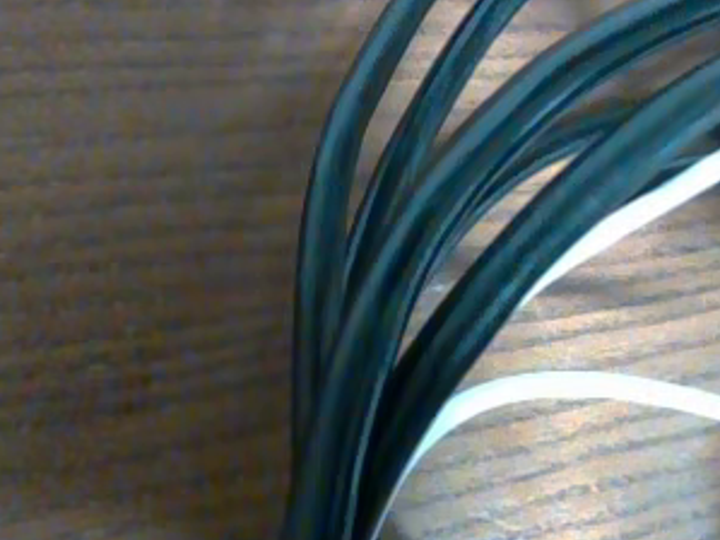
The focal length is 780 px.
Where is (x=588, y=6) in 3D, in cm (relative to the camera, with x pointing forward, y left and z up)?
(12.1, -3.4, 3.9)

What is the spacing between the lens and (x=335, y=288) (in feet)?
0.297

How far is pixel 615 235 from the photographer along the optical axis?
109 millimetres

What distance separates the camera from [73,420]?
9.3 centimetres

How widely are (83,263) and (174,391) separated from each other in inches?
0.77

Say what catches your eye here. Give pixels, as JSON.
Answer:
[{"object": "black cables", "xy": [465, 191]}]

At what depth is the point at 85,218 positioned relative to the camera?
9.4cm

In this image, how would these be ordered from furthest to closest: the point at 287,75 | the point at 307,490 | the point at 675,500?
the point at 675,500 → the point at 287,75 → the point at 307,490

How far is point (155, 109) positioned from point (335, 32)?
2.7 cm

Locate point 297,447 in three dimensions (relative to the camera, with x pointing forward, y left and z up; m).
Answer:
(0.086, 0.007, -0.020)

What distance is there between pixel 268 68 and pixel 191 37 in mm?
10

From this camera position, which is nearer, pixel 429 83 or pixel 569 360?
pixel 429 83

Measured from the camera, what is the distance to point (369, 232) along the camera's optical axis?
0.091 m

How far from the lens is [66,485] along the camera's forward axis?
0.093 m

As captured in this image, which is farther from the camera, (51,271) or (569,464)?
(569,464)

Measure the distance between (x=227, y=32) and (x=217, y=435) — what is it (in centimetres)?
5.1

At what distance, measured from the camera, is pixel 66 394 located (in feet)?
0.304

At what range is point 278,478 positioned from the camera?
4.03 inches
